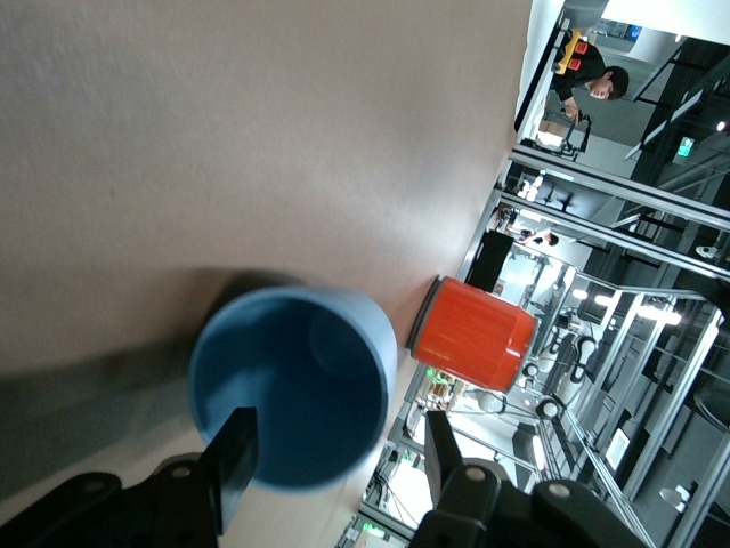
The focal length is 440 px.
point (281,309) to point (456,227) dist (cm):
69.0
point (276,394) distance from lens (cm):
19.8
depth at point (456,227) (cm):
84.2
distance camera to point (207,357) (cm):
16.1
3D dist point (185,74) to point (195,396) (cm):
10.6
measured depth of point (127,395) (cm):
14.1
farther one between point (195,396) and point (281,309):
point (281,309)
